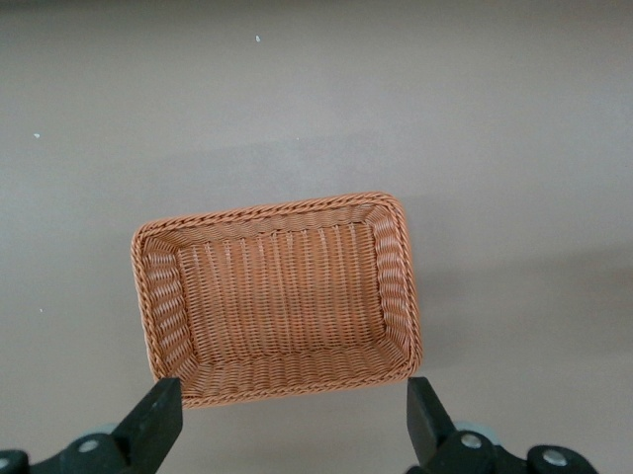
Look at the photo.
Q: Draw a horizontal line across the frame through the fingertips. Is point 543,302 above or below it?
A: Above
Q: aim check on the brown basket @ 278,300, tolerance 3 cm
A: No
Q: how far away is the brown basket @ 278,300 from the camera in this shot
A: 53 cm
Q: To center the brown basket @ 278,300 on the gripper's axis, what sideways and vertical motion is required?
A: 5 cm to the left, 5 cm down
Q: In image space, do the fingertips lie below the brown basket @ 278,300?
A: Yes
